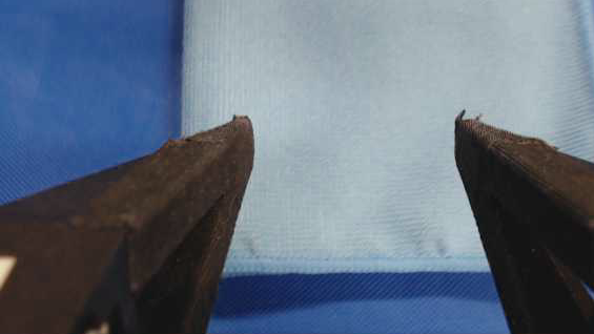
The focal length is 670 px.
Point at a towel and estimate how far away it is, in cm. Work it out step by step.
Pixel: (389, 53)
Edges: (184, 67), (589, 67)
Span in the image = 589 - 184 = 405 px
Real span ≈ 14.7 cm
Distance = focal length · real span / span in the image = 670 · 14.7 / 405 = 24.3 cm
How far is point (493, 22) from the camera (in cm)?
24.2
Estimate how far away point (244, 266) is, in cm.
22.3
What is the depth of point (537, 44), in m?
0.240
